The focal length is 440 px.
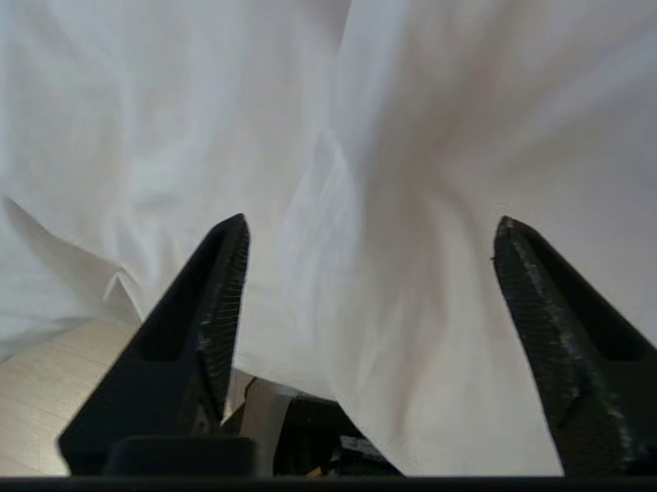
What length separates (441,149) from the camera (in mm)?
185

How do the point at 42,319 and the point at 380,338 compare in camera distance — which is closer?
the point at 380,338

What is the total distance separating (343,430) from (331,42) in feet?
2.034

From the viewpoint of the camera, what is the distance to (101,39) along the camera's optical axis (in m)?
0.214

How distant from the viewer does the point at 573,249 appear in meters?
0.155

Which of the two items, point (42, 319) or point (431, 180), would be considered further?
point (42, 319)

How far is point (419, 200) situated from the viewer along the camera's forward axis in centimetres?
19.7

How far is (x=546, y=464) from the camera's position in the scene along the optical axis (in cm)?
18.4

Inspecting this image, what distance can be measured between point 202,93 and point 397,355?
0.155 m

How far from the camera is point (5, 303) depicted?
0.361m

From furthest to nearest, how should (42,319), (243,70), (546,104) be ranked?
(42,319) → (243,70) → (546,104)

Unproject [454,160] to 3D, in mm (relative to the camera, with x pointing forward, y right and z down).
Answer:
(181, 52, -35)

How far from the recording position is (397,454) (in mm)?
216

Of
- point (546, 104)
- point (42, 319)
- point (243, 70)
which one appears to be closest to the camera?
point (546, 104)

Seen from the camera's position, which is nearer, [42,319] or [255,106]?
[255,106]

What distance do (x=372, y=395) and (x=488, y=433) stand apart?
5.5cm

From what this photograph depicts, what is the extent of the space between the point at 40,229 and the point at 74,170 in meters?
0.068

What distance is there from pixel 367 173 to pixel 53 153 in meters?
0.188

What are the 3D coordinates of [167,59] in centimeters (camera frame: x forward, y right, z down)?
(21.0, -7.6, -8.8)

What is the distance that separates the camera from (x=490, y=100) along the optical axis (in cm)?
16.3

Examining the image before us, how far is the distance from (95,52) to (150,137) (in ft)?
0.151

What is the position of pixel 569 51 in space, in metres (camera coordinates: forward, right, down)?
(0.140, 0.078, -0.063)

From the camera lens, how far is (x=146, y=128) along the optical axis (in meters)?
0.230
